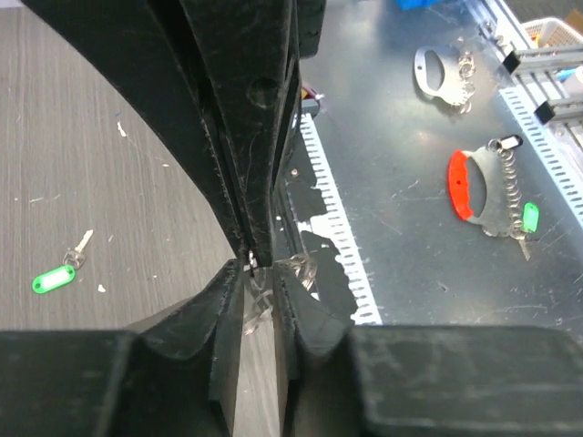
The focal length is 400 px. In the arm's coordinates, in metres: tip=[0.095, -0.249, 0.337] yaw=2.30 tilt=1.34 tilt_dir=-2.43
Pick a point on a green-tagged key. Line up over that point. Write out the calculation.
Green-tagged key: at (54, 278)
Where the gripper would land: (243, 367)
Error right in the picture ~ -0.225 m
Error up in the picture ~ 0.096 m
Picture right, in the arm's axes = (cos(yaw), sin(yaw)) = (cos(2.30), sin(2.30)) = (-0.666, 0.746)
Picture up, in the arm's axes = (-sin(yaw), cos(yaw)) = (-0.746, -0.666)
Move = error right * picture right + error up * picture up = -0.225 * (-0.666, 0.746) + 0.096 * (-0.746, -0.666) = (0.078, -0.232) m
New position = tip + move = (0.095, -0.249) + (0.078, -0.232) = (0.173, -0.481) m
Distance to move = sqrt(0.078**2 + (-0.232)**2) = 0.245 m
Lined up already (within 0.02 m)? 0.245 >= 0.02, so no
